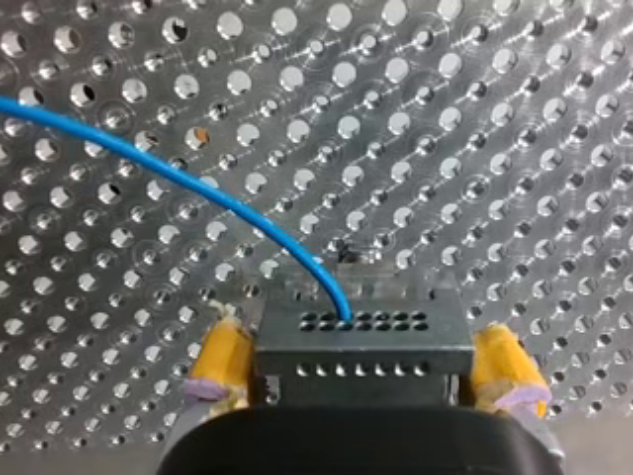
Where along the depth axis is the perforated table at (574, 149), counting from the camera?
23cm
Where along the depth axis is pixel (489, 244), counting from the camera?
25cm
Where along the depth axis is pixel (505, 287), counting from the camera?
26cm
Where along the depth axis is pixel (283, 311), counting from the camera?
12cm
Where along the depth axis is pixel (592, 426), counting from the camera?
29cm
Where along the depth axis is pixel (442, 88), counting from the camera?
23cm
